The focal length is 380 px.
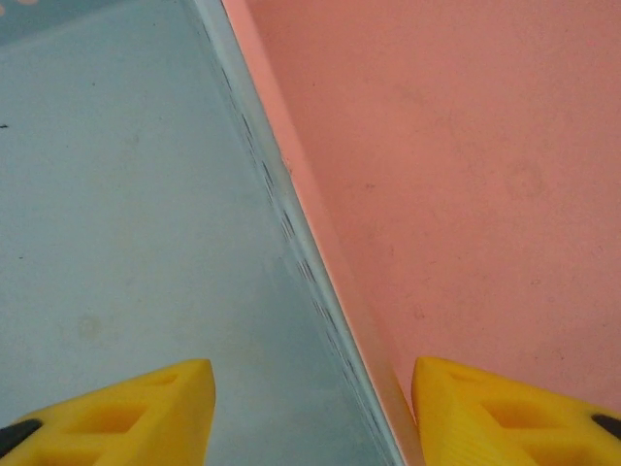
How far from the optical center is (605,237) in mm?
173

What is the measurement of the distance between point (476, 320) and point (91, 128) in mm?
192

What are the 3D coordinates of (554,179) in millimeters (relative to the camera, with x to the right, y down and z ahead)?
(116, -26, 176)

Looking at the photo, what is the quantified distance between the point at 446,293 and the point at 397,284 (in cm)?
2.2

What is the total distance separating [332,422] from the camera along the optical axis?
170 millimetres

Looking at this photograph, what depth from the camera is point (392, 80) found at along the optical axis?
181mm

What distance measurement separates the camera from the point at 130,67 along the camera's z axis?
0.172 metres

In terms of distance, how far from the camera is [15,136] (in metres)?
0.170

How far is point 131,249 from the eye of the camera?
168 millimetres

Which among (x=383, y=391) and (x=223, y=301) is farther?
(x=223, y=301)

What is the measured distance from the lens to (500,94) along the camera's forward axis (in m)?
0.182

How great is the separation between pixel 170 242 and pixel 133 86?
0.239 ft

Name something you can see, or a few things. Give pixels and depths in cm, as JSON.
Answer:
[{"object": "pink basket", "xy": [466, 175], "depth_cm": 17.6}, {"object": "blue basket", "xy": [116, 194], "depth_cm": 17.0}]

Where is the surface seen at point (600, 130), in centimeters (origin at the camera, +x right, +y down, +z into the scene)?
(14.0, -4.9, 18.0)

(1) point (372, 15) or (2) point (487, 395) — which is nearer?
(2) point (487, 395)

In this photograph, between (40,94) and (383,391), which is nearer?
(383,391)

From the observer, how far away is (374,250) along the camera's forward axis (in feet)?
0.563

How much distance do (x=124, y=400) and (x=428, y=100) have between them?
6.78 inches
